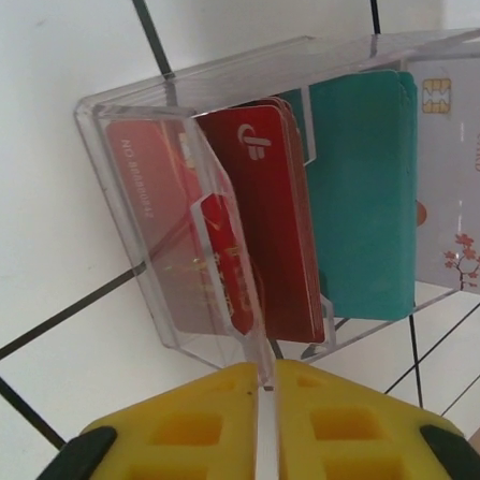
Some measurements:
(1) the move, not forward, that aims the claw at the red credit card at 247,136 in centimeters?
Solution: 0.5 cm to the left, 4.3 cm up
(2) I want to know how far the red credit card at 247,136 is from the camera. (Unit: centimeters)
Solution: 11.6 cm
